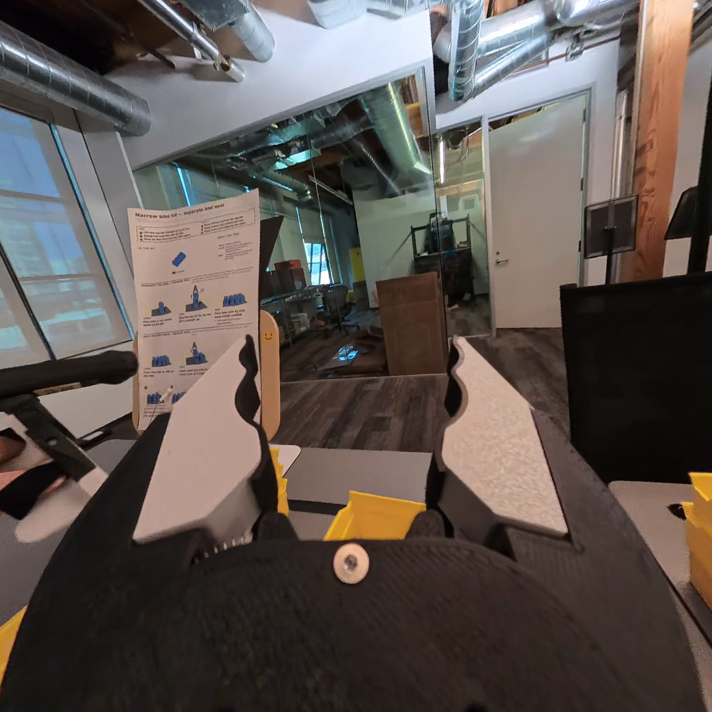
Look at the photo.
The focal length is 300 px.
Quick one: point column 678, row 669 nearer the lens than point column 629, row 158? -> yes
Can you tell how far point column 491, row 356 is from the camera? Reply in plain English. -> The distance between the lens and point column 491, row 356 is 10.2 ft.
At what distance from the camera does point column 72, row 78 appear? Reply in plain English. -> The camera sees point column 72, row 78 at a depth of 7.2 ft.
Is point column 67, row 172 less than 4 ft from the camera? -> no
Point column 72, row 78 from point column 404, row 114, distance? Reply in plain English. -> The actual distance between point column 72, row 78 and point column 404, row 114 is close to 10.9 ft.
From where this photo was taken, how far away is point column 404, row 114? Reply in plain English. -> Point column 404, row 114 appears at a camera distance of 12.5 ft.
